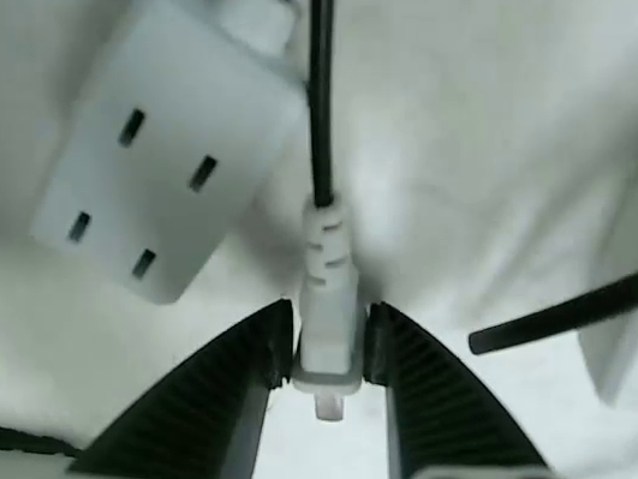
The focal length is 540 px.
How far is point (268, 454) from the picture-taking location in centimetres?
17.0

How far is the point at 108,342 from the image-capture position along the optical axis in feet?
0.494

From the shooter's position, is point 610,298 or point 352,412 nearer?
point 610,298

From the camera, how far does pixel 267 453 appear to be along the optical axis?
170mm

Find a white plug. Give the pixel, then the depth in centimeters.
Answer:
(326,340), 11.7 centimeters

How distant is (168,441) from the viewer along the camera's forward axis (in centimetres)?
8.8

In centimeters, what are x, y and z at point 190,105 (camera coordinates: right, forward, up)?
(-2.1, 8.8, 2.2)

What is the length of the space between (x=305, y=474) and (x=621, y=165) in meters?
0.130

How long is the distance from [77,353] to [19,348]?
0.018 metres

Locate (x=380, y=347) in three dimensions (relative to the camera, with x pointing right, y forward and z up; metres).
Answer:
(0.013, 0.114, -0.023)

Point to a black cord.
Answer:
(321, 87)

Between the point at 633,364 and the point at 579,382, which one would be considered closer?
the point at 633,364

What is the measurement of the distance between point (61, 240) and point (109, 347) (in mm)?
58

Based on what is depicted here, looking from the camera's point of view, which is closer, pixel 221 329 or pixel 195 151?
pixel 195 151

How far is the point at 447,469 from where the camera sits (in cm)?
8.0

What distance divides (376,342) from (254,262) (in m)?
0.034

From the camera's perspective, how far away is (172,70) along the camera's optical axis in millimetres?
85

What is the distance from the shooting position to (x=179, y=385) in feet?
0.330

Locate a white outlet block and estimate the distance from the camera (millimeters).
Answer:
(168, 135), 90 millimeters

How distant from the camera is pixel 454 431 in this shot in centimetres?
8.9
